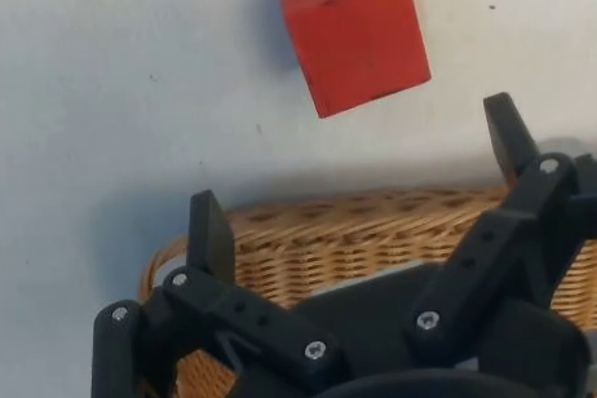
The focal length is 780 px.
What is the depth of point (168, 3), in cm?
34.8
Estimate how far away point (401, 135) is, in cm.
39.7
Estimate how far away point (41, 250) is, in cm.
43.7
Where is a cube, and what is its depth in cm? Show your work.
Location: (353, 25)
Opposite edges: (293, 42), (414, 2)
Size in the image = sqrt((414 - 293)^2 + (42 - 2)^2) = 127 px
Real size: about 4.7 cm
Depth = focal length * real size / size in the image = 780 * 4.7 / 127 = 28.9 cm
